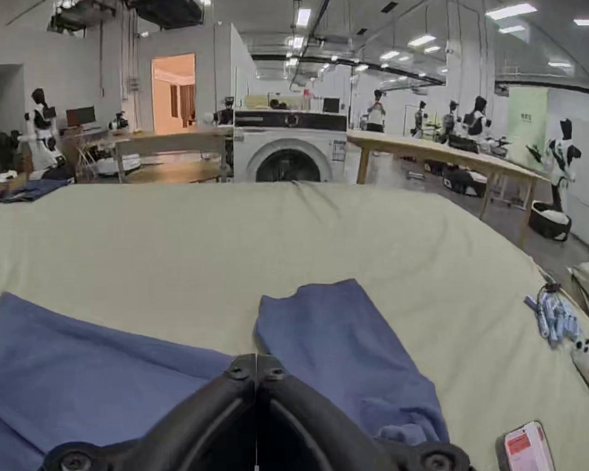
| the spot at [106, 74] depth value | 159.1 in |
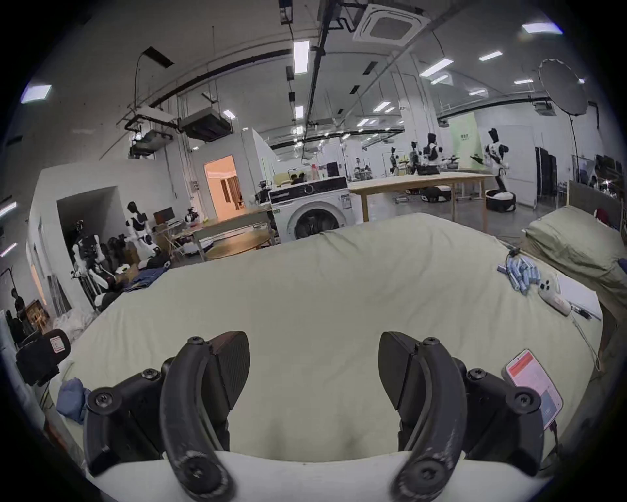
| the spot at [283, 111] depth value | 265.6 in |
